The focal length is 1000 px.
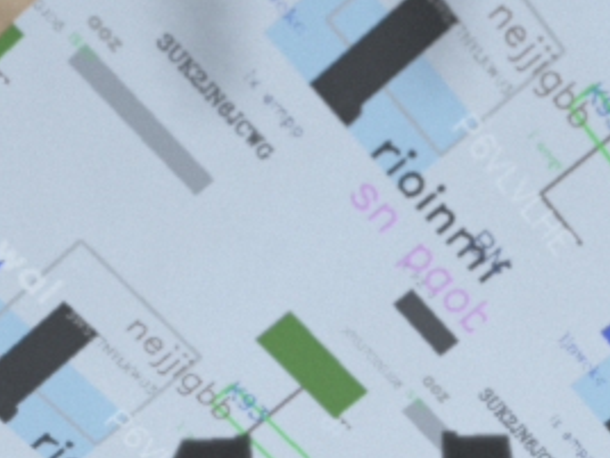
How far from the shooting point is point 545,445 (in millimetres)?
172

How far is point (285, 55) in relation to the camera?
0.16m

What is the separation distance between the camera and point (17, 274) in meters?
0.17

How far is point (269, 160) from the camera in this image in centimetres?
16.1

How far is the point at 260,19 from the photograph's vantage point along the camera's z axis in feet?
0.51

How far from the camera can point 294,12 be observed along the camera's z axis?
0.15m

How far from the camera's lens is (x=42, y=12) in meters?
0.16
